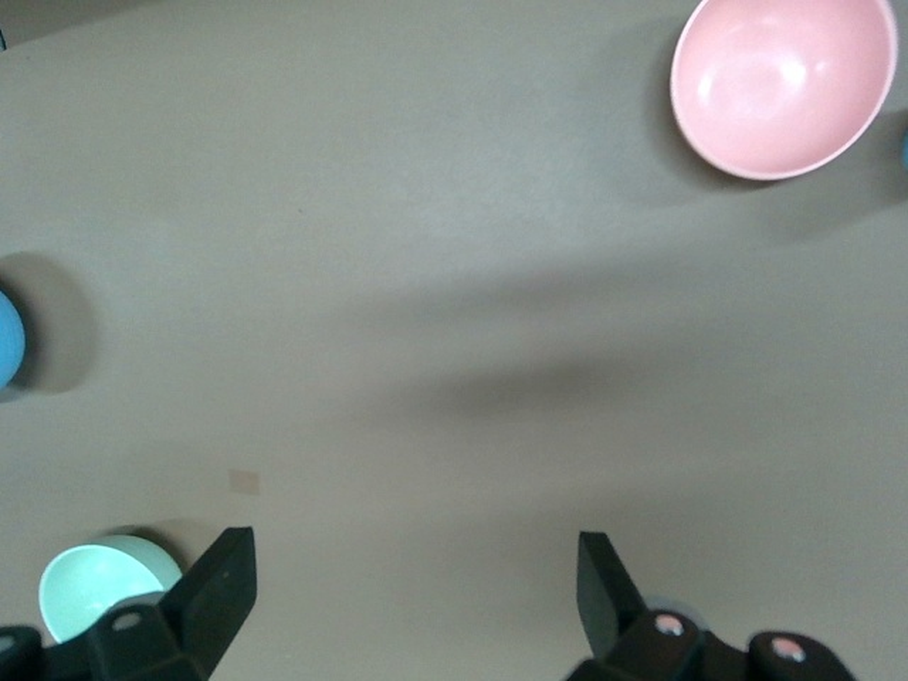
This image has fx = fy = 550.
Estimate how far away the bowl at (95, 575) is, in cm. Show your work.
Actual size ≈ 12.8 cm
Opposite edges: (40, 608), (159, 548)
Size in pixels = √((159 − 40)² + (608 − 548)²) = 133 px
Distance = focal length × actual size ÷ size in pixels = 550 × 12.8 ÷ 133 = 52.9 cm
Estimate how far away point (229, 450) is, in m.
0.520
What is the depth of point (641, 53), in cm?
40.8
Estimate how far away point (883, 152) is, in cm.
40.3
